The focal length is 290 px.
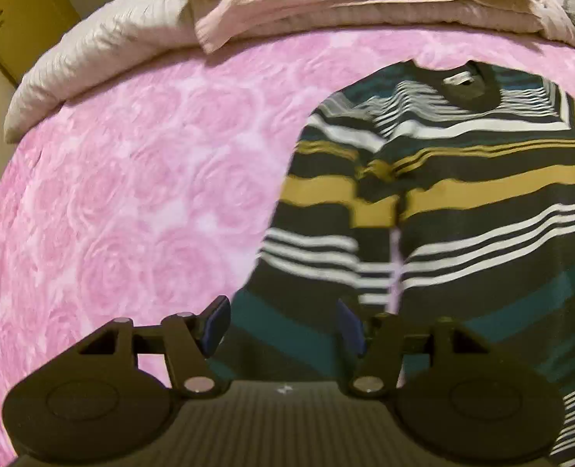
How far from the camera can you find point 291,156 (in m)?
0.350

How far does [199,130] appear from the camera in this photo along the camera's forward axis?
1.294 ft

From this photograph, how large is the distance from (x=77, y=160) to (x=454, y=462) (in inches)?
24.30

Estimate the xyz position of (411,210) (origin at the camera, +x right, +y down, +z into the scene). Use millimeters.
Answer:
(126, -24, 275)

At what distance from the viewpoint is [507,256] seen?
0.244 m

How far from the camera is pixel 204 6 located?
0.395 meters

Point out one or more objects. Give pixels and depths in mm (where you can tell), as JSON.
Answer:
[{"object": "striped sweater", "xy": [466, 188], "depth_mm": 277}, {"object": "pale quilted blanket", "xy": [98, 52], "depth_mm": 436}, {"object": "small pale label", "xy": [457, 79], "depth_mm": 359}, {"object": "pink bedspread", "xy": [137, 179], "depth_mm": 374}, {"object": "door", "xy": [22, 21]}, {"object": "folded pink cover", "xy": [351, 14], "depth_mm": 430}]

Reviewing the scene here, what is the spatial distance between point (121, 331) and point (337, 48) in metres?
0.534

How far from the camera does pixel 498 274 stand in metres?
0.241

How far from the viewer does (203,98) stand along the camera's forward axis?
428 mm

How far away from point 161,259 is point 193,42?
447 millimetres

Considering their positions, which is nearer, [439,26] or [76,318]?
[76,318]

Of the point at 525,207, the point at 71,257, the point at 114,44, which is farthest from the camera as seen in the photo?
the point at 114,44

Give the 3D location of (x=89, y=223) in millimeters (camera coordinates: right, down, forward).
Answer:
(-295, -19, 356)

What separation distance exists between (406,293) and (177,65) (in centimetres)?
58.3

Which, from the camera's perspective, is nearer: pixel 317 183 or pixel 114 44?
pixel 317 183

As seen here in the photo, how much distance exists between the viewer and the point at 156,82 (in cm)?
48.2

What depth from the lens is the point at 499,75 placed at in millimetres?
354
